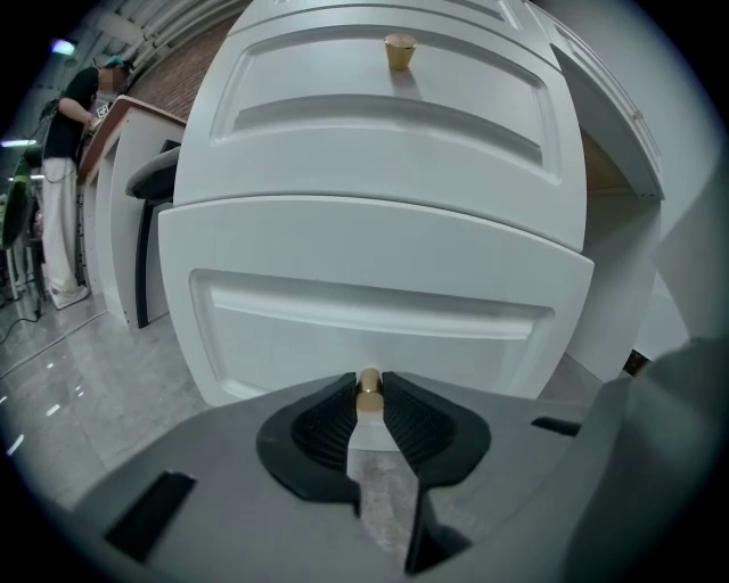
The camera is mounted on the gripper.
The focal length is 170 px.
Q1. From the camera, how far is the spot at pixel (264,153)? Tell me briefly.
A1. Roughly 8.9 cm.

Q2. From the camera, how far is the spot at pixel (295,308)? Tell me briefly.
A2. Roughly 12.5 cm.

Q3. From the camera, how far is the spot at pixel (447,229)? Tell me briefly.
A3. Roughly 10.7 cm.

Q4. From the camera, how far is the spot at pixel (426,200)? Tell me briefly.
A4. Roughly 9.5 cm.

